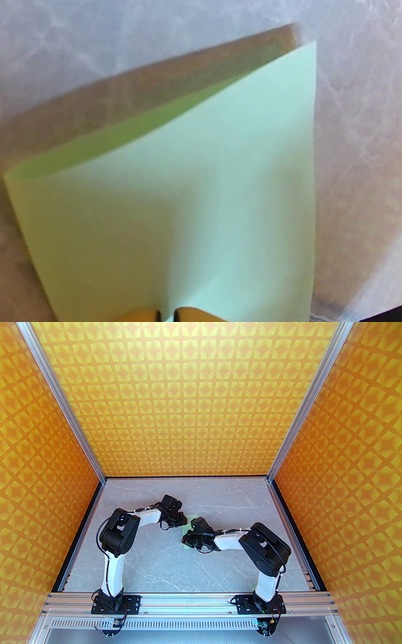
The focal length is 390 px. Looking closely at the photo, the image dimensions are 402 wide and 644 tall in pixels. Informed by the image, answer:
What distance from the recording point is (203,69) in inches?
3.44

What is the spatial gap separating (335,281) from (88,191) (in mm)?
167

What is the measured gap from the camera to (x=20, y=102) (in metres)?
0.059

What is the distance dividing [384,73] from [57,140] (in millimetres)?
171

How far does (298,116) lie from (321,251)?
0.242 ft

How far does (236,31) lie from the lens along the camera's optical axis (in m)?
0.093

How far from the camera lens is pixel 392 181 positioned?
23.1 cm

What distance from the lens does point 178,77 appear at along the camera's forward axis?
83 mm

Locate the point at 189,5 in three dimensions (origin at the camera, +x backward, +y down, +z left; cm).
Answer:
(-8.0, -3.4, 0.2)

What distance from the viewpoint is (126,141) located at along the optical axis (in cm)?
7.6

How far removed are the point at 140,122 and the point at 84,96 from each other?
0.55 inches

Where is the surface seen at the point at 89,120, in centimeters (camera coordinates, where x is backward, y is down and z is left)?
(-7.0, -0.7, 2.1)

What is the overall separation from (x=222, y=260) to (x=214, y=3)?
0.070m

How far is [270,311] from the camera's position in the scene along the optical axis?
145mm

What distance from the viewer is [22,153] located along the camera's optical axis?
61mm

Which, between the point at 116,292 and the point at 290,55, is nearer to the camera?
the point at 116,292

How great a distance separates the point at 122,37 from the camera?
7.0 cm

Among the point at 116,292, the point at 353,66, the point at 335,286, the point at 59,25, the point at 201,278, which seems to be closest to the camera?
the point at 59,25

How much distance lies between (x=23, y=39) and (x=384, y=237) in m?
0.268

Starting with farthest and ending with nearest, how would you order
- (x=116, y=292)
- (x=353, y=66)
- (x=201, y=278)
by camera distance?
1. (x=353, y=66)
2. (x=201, y=278)
3. (x=116, y=292)

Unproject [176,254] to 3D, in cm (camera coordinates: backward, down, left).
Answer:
(-9.4, 2.3, 0.6)

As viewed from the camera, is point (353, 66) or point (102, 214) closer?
point (102, 214)

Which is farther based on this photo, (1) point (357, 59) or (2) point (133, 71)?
(1) point (357, 59)
